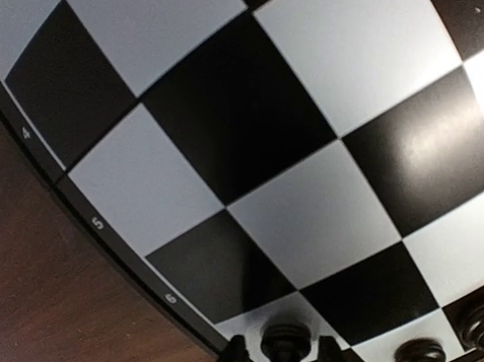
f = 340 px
**The black pawn at (420, 357), relative to the gripper: left side or right side?**
right

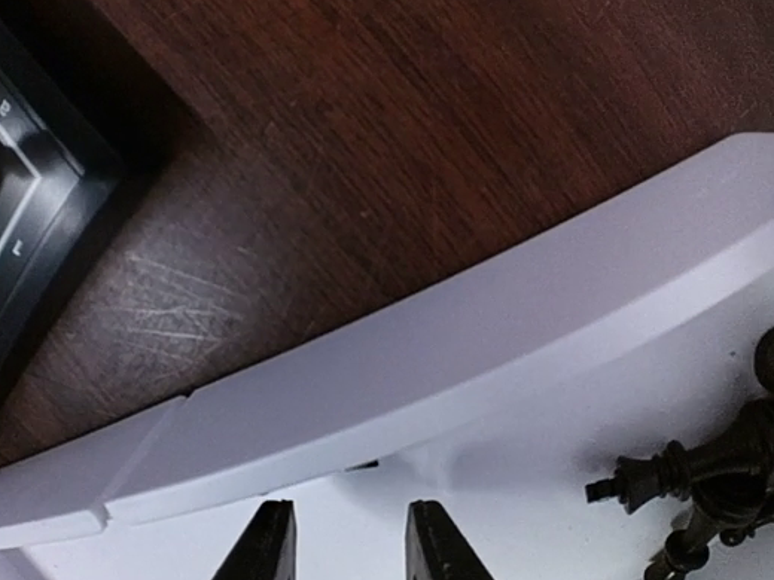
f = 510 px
**The black chessman at (740, 479), relative to the gripper: left side or right side?**
right

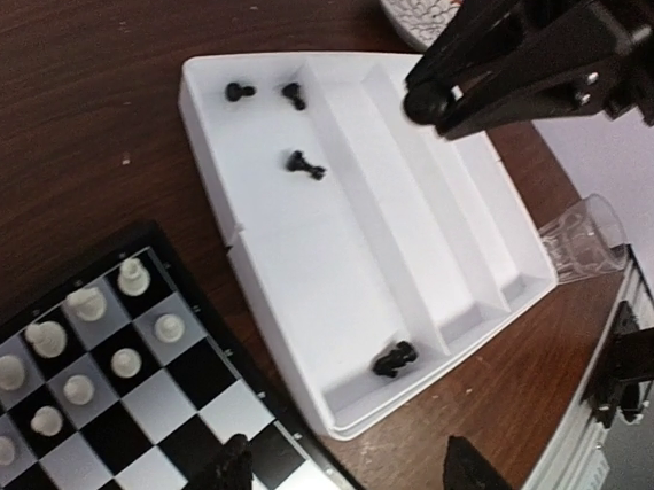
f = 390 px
**The board at (124, 451), relative to the gripper: left side or right side?**
left

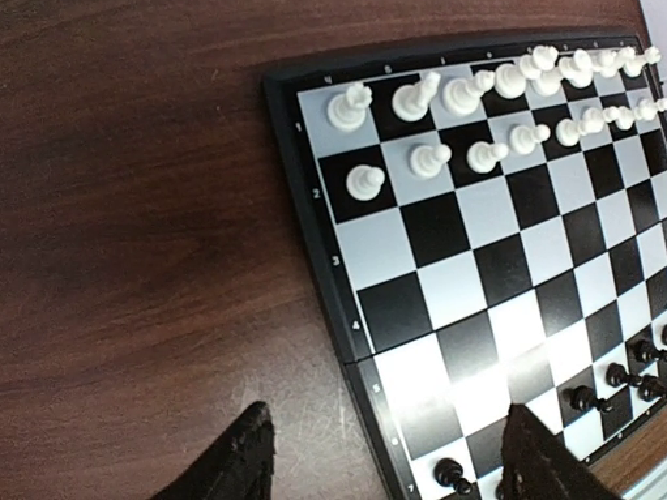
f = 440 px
**The chessboard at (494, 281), relative to the gripper: left side or right side?**
right

